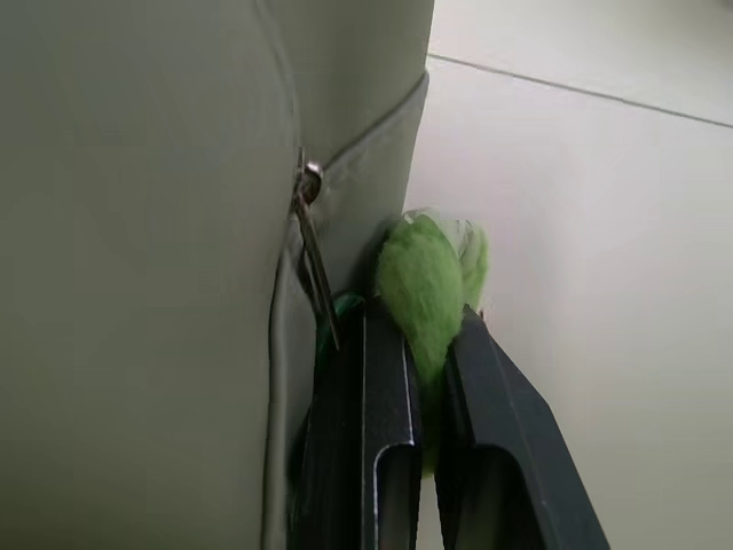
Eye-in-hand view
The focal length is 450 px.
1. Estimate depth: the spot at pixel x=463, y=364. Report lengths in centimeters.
6.6 centimeters
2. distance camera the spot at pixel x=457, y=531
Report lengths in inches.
2.5 inches
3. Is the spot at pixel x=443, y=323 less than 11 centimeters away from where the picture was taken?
yes
